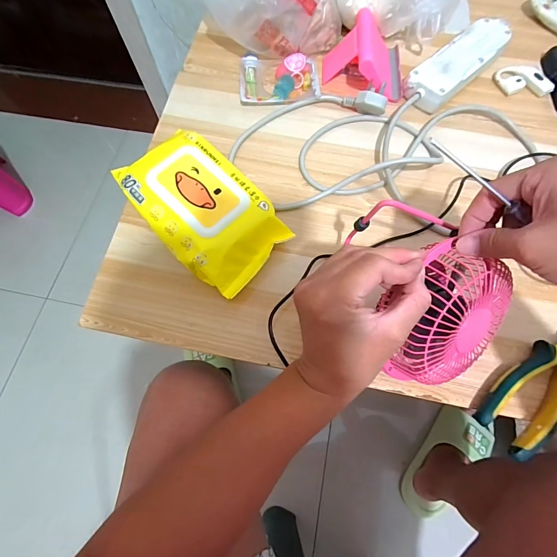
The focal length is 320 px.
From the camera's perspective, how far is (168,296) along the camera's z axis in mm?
343

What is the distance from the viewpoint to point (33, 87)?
131.7 cm

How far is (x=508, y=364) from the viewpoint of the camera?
31.2 cm

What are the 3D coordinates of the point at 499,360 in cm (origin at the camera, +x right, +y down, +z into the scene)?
(21.8, 8.1, 31.4)

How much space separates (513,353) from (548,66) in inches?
16.18

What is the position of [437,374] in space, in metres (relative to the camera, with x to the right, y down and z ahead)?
(0.125, 0.075, 0.249)

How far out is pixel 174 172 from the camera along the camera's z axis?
312 mm

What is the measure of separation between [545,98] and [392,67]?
20.9cm

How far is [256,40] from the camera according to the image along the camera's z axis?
1.326 feet

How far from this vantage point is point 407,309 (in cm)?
20.6

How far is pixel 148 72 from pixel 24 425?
100.4 centimetres

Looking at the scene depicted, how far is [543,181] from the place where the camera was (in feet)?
0.606

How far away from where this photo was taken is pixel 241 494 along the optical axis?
21.9cm

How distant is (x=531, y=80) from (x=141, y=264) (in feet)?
1.807

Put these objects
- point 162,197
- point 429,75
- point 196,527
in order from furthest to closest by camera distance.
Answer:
point 429,75 > point 162,197 > point 196,527

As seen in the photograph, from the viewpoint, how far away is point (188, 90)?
16.68 inches

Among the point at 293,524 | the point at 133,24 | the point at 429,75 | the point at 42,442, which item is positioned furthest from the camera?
the point at 42,442

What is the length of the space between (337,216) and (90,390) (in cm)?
97.9

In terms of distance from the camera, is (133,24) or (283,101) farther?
(133,24)

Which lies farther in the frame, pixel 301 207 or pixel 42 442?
pixel 42 442

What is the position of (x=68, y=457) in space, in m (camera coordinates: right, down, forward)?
(-0.652, 0.555, 0.990)

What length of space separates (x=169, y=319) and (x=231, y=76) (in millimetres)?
340

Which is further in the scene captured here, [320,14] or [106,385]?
[106,385]
